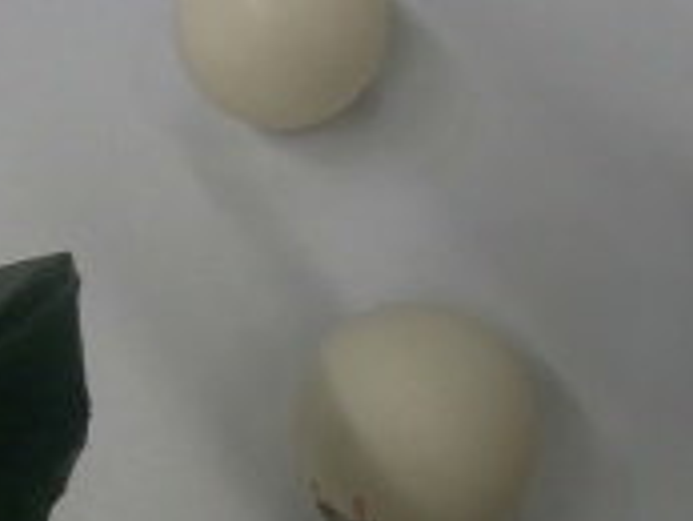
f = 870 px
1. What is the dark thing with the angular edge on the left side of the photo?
It is a dark greenish-black piece that looks like part of the gripper.
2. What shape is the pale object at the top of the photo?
It looks round, like a ball.
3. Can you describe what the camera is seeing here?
Two cream-coloured balls rest on a plain, pale grey surface, and both are cut off by the photo's edges. The lower one has some red and dark marks near the bottom. A dark, angular piece, probably part of the gripper, comes in from the left.
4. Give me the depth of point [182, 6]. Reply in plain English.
The camera's distance to point [182, 6] comes out to 15.5 centimetres.
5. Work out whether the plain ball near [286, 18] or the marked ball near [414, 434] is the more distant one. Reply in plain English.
When the plain ball near [286, 18] and the marked ball near [414, 434] are compared by camera distance, the farther is the plain ball.
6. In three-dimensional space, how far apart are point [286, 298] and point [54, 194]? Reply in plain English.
Between point [286, 298] and point [54, 194], the distance is 5.3 centimetres.
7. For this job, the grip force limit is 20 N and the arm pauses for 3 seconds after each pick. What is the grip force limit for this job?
20 N
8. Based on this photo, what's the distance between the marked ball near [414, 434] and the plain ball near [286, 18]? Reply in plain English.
The plain ball near [286, 18] lies at a distance from the marked ball near [414, 434] of about 7.2 centimetres.
